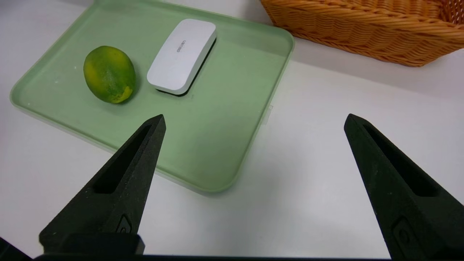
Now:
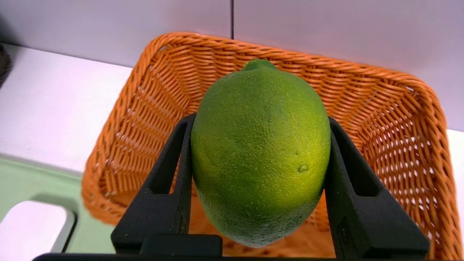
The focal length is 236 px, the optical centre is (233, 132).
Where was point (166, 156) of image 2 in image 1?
on the gripper
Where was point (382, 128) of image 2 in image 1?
out of view
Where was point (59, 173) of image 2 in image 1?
[202, 17]
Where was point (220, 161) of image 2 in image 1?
moved
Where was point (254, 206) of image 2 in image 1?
moved
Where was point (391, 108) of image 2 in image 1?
out of view
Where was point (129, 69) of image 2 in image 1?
out of view
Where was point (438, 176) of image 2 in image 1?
out of view
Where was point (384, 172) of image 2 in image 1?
[460, 14]
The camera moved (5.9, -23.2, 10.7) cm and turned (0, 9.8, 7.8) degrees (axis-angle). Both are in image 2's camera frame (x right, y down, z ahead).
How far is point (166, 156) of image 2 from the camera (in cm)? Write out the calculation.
Same point in image 1: it moves with the camera, so can't triangulate
Depth ≈ 10.0 cm
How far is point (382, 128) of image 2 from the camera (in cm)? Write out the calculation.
Same point in image 1: out of view, so can't triangulate
Depth ≈ 26.2 cm
